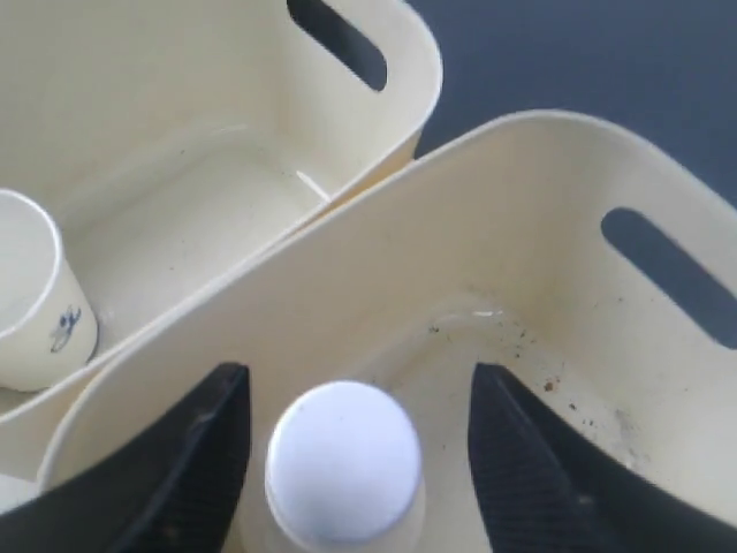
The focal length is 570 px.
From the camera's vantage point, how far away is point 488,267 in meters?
0.310

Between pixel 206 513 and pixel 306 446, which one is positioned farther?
pixel 306 446

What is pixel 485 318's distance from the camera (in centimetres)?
33.5

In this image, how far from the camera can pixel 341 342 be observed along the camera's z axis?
10.68 inches

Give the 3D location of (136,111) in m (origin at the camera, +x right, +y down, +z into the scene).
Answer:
(-0.133, -0.082, 0.331)

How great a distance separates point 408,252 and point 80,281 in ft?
0.633

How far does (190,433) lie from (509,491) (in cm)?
5.3

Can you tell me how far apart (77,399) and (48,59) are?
7.46 inches

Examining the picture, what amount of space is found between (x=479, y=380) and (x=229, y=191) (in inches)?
10.95

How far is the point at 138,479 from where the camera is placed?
0.074m

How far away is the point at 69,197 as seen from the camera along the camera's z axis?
1.094 ft

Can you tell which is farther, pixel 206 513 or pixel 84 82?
pixel 84 82

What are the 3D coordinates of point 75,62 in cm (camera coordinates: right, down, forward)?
(-14.6, -9.5, 28.7)

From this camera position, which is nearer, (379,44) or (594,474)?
(594,474)

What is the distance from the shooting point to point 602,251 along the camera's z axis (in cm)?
26.5

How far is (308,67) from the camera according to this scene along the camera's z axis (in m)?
0.321

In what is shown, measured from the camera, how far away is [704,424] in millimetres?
254
